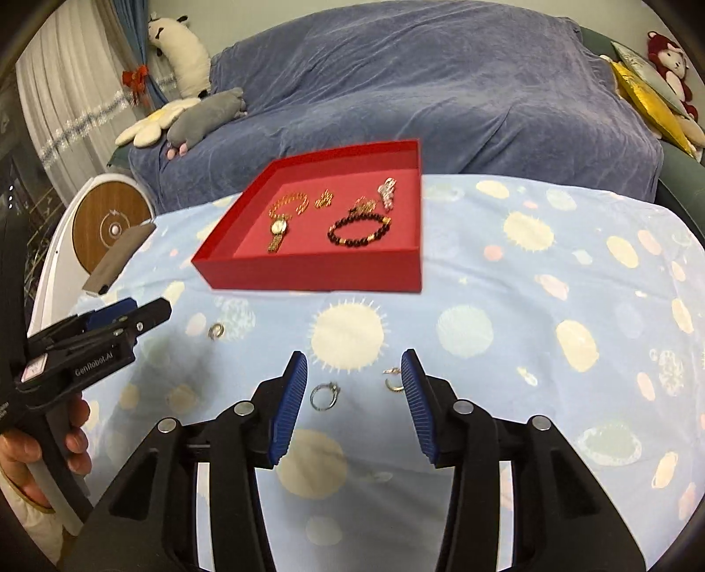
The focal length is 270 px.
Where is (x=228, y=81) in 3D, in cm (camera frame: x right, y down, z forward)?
(-70.6, -116.4, 109.4)

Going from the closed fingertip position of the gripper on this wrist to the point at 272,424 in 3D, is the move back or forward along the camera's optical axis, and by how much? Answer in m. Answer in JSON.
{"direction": "back", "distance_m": 0.060}

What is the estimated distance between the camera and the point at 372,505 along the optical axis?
0.423ft

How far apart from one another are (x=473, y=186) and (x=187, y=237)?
17.82 inches

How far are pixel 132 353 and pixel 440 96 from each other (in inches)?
36.58

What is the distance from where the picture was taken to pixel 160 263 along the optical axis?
1.204 feet

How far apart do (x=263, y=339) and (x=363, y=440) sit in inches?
4.99

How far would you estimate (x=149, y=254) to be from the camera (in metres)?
0.402

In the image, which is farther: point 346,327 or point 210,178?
point 210,178

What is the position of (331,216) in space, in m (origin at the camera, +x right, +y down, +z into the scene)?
(-0.027, -0.087, 0.335)

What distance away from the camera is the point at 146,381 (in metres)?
0.221

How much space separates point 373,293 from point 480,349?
104 millimetres

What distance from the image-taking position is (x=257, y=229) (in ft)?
1.169

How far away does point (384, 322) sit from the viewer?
0.718ft

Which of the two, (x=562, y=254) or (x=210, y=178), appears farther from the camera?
(x=210, y=178)

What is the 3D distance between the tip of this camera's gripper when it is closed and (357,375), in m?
0.072

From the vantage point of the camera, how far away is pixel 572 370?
0.490ft

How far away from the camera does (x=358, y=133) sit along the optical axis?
2.311ft

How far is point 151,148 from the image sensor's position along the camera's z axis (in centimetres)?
89.8

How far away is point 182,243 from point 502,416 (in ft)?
1.580

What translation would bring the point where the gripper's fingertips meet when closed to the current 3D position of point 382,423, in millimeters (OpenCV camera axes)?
(19, 57, 37)

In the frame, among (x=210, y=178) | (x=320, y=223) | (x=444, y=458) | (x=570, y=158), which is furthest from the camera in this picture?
(x=210, y=178)

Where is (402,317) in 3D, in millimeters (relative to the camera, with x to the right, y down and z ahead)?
(40, 26, 219)

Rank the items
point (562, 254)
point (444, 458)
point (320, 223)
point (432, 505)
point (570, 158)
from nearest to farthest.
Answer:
point (444, 458)
point (432, 505)
point (562, 254)
point (320, 223)
point (570, 158)

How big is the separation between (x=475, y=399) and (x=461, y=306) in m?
0.081

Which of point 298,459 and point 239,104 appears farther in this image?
point 239,104

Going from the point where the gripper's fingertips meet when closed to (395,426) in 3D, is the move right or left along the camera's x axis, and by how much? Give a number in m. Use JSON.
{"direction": "right", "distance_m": 0.027}
